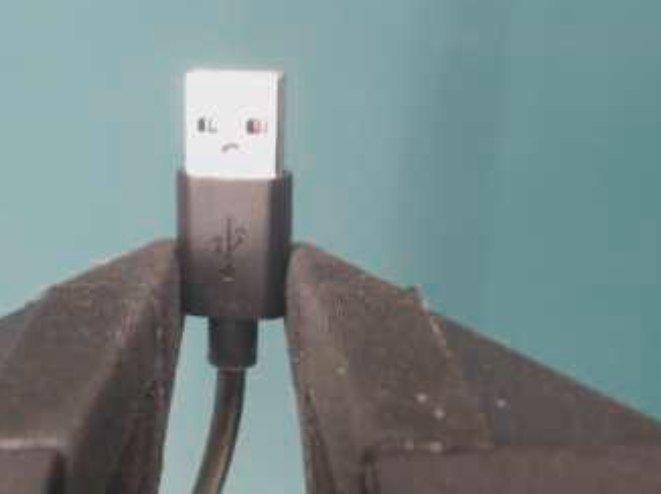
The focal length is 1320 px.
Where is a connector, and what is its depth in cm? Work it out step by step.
Position in the image: (236, 185)
Endpoints: (179, 218), (290, 218)
Apparent span = 290 − 179 = 111 px
Real span ≈ 1.3 cm
Distance = focal length × real span ÷ apparent span = 1320 × 1.3 ÷ 111 = 15.5 cm
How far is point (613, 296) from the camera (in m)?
0.329
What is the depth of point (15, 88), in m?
0.278
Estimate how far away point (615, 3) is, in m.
0.319
